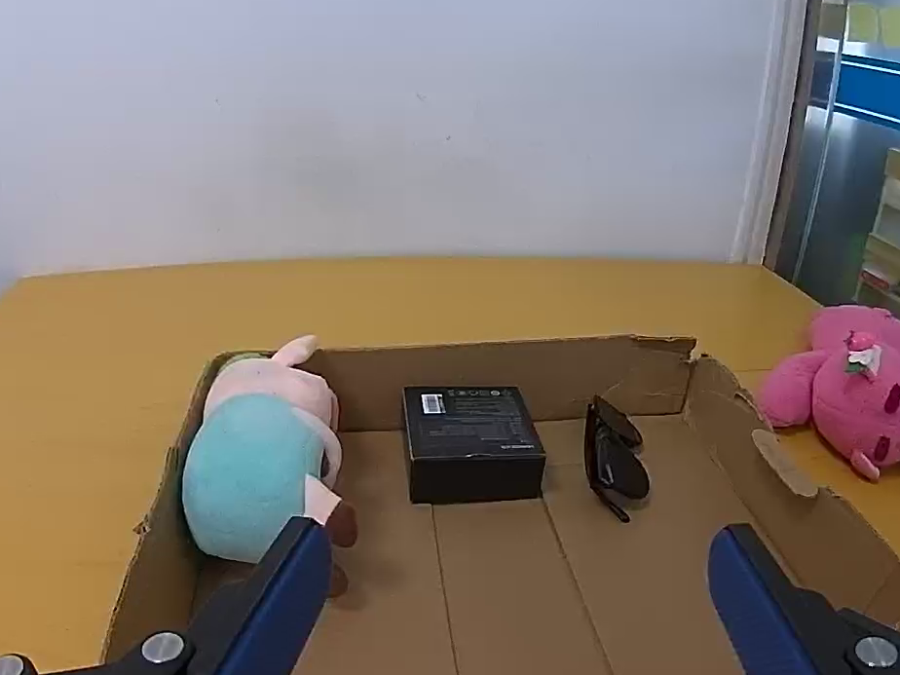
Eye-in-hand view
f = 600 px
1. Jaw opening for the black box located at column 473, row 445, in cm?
Around 10 cm
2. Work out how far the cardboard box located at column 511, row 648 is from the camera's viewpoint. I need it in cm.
Around 33 cm
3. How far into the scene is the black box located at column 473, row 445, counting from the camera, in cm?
Around 43 cm
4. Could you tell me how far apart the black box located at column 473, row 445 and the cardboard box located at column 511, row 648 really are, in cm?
Around 15 cm
